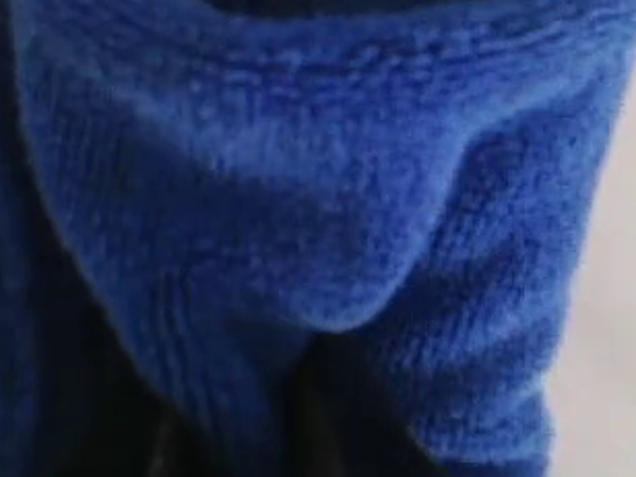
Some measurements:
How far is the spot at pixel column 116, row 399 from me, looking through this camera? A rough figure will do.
around 4 in
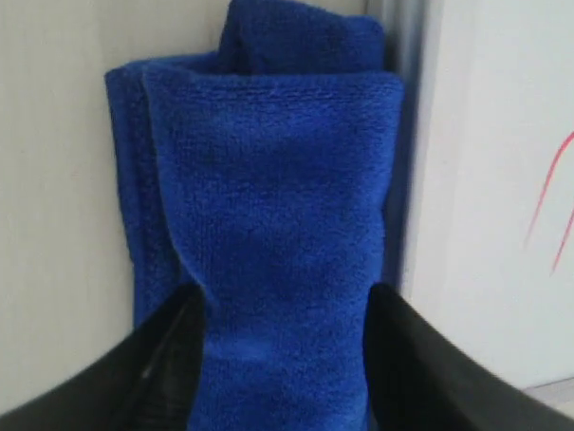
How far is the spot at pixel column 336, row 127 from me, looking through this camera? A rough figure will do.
around 5 in
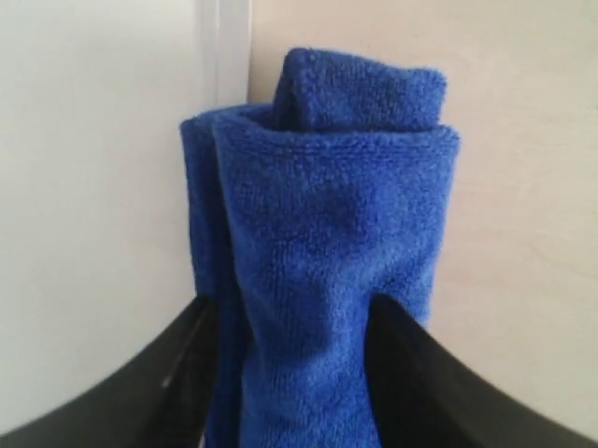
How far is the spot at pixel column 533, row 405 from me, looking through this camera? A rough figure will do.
around 7 in
